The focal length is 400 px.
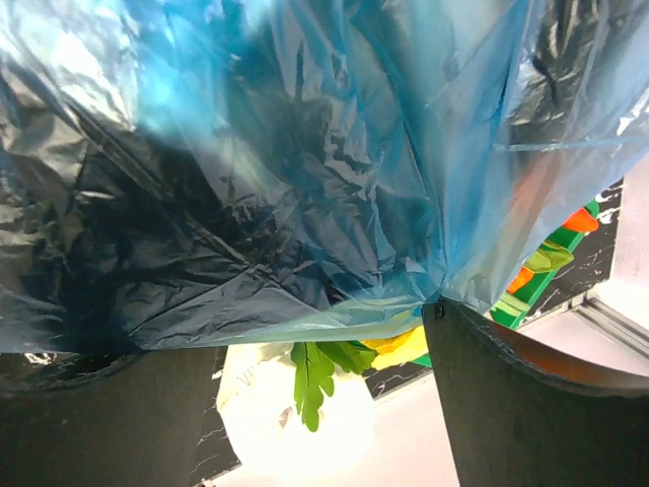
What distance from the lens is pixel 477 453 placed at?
0.098m

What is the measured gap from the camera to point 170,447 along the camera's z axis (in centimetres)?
9.9

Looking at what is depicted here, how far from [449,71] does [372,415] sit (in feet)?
1.195

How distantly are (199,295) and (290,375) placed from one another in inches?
11.19

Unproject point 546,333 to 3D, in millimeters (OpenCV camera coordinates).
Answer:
(353, 139, 639)

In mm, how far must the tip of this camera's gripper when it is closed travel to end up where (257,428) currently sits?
265

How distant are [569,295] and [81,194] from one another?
0.659 meters

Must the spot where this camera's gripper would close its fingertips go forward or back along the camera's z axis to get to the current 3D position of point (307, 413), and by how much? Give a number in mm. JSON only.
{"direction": "forward", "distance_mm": 158}

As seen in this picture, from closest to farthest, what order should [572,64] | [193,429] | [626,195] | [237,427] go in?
[572,64] < [193,429] < [237,427] < [626,195]

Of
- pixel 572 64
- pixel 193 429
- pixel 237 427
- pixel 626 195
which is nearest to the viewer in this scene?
pixel 572 64

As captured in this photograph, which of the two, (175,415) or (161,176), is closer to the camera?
(161,176)

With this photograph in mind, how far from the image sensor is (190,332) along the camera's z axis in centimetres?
9.0

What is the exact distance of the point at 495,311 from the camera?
450mm

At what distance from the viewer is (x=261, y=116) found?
0.250 feet

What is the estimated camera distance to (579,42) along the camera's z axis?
0.089m

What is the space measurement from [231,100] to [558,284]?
1.998 feet

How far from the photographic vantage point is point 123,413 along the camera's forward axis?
0.250 ft

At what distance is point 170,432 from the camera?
98 mm

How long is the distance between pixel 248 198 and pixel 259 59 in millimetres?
26

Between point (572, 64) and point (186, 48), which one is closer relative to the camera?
point (186, 48)

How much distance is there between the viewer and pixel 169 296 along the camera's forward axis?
0.084 metres

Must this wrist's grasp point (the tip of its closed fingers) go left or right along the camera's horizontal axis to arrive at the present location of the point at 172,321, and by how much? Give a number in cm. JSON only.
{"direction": "left", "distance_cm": 3.2}

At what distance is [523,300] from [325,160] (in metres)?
0.441

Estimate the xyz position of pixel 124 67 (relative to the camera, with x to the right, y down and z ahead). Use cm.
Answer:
(-3.5, -3.1, 6.8)

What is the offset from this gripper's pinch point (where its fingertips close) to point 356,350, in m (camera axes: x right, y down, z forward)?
(0.029, 0.079, 0.232)

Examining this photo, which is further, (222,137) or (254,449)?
(254,449)

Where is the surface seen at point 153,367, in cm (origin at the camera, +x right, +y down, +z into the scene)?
(-4.0, 2.7, 8.9)
